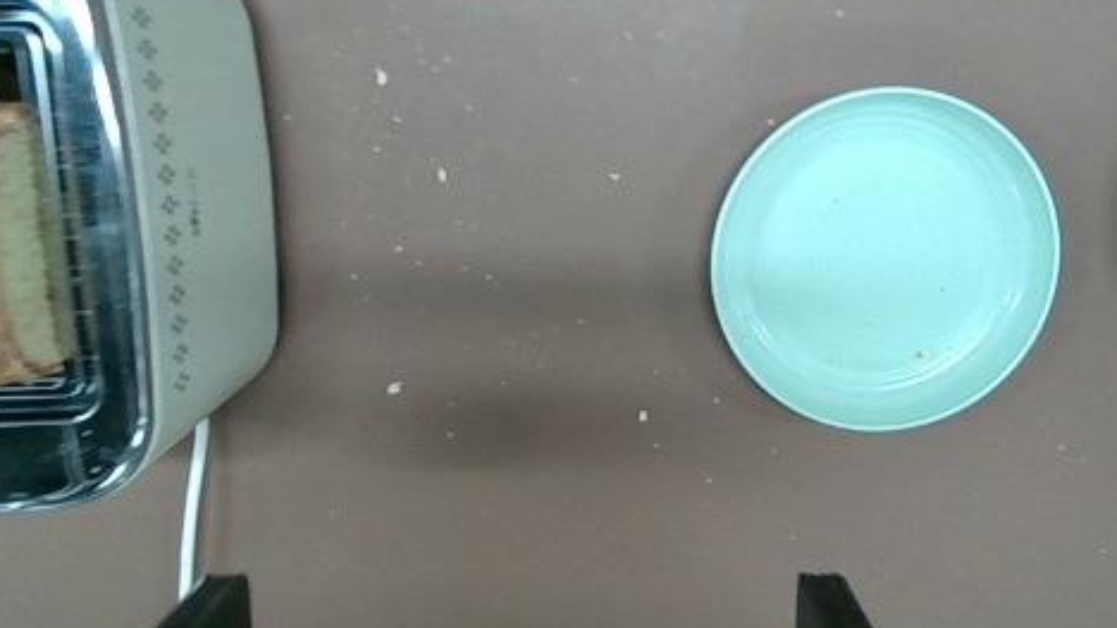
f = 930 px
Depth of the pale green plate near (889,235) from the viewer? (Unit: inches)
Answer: Around 21.1 inches.
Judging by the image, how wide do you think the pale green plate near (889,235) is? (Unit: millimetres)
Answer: Around 198 millimetres.
